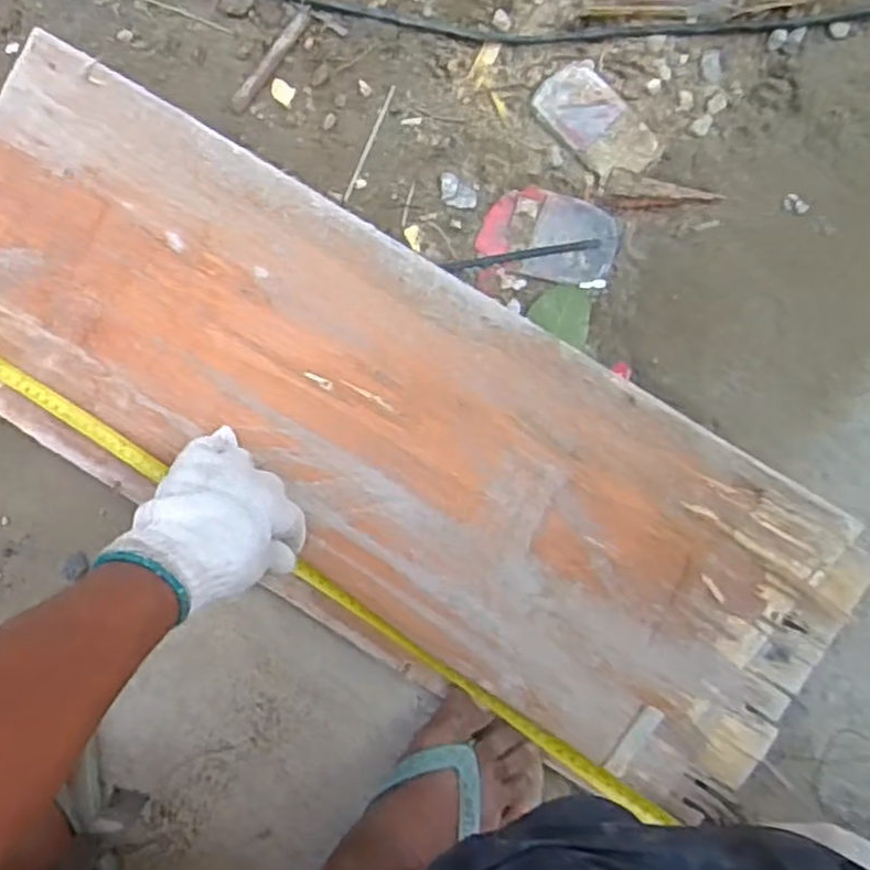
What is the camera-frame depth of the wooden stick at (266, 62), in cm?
67.5
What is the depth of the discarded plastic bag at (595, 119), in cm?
66.2
